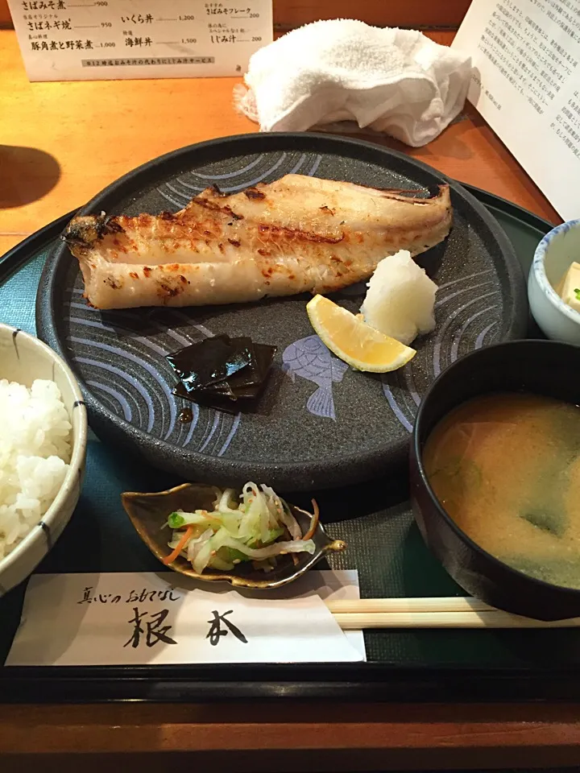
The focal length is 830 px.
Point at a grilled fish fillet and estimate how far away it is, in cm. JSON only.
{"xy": [254, 242], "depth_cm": 49.0}
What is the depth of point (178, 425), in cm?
42.3
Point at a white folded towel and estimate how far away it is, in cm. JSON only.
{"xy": [355, 81], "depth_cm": 59.4}
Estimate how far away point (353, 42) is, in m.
0.600
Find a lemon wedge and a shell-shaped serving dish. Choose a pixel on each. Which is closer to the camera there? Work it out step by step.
Lemon wedge: at (356, 338), depth ≈ 45.7 cm
Shell-shaped serving dish: at (203, 499), depth ≈ 39.4 cm
Depths: 39.4 < 45.7
Closer: shell-shaped serving dish
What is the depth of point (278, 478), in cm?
39.4
